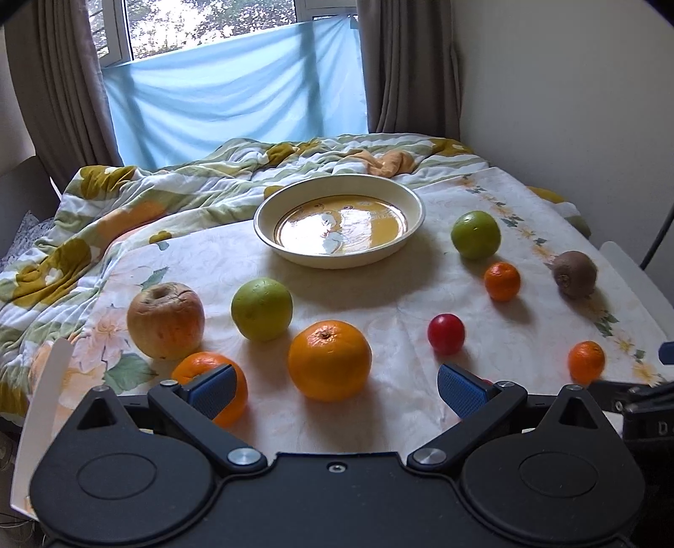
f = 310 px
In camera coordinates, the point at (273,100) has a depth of 129.4 centimetres.
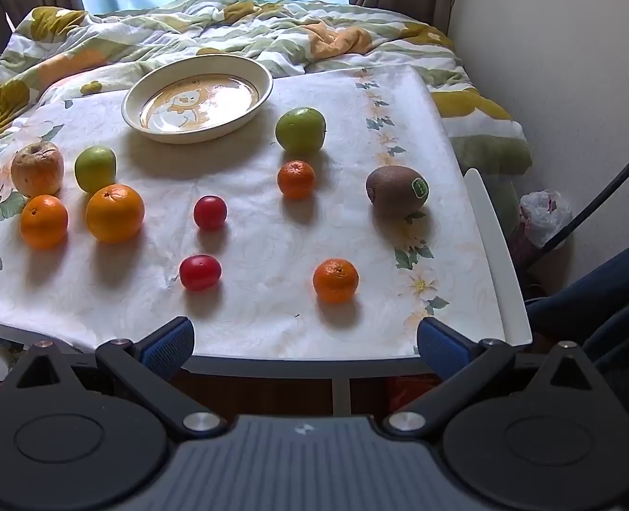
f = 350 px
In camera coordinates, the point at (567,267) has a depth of 68.5 centimetres.
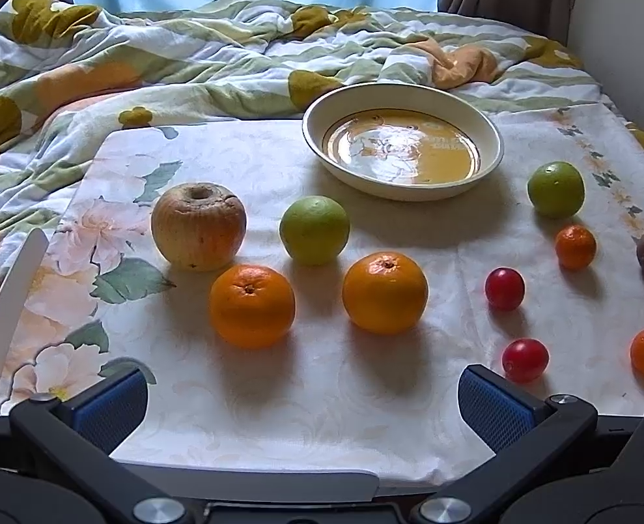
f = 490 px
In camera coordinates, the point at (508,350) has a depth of 29.9 centimetres.
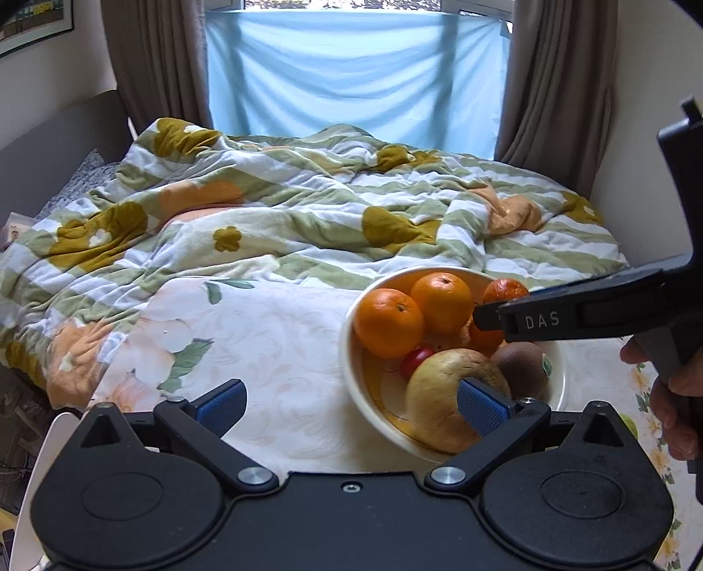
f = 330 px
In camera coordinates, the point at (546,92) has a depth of 87.1 centimetres.
